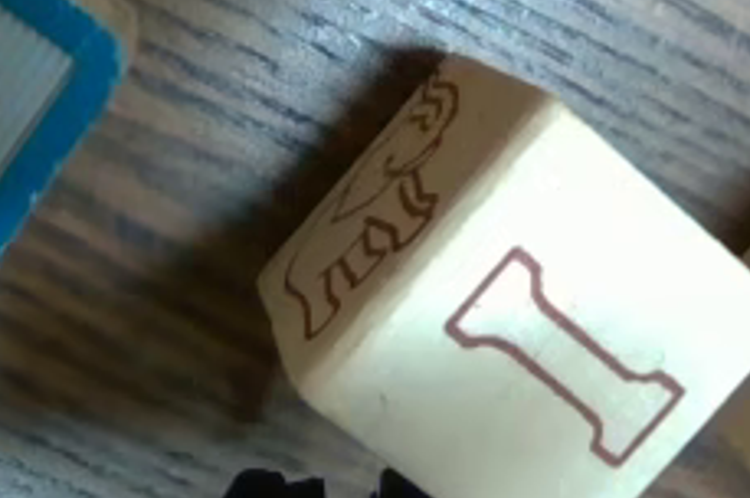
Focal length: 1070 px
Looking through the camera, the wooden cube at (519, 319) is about 3 in away.
